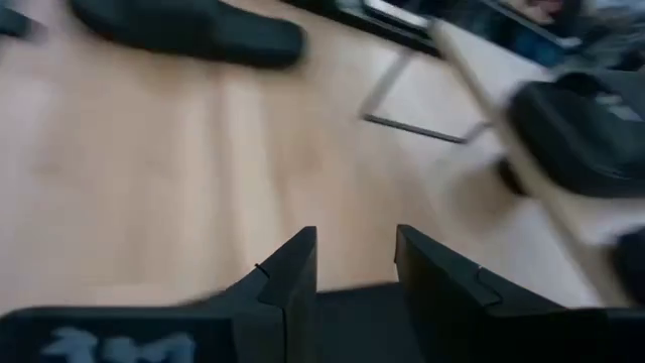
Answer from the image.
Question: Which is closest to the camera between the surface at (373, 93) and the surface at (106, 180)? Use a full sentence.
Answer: Of the two, the surface at (373, 93) and the surface at (106, 180), the one nearest the camera is the surface at (106, 180).

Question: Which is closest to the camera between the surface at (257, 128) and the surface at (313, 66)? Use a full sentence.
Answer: Of the two, the surface at (257, 128) and the surface at (313, 66), the one nearest the camera is the surface at (257, 128).

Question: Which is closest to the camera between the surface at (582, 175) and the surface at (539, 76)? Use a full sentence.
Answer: Of the two, the surface at (582, 175) and the surface at (539, 76), the one nearest the camera is the surface at (582, 175).

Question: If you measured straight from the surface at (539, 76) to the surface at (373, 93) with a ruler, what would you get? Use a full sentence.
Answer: Taking depth into account, the surface at (539, 76) and the surface at (373, 93) are 21.3 centimetres apart.

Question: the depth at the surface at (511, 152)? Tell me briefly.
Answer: The surface at (511, 152) is at a depth of 23.9 centimetres.

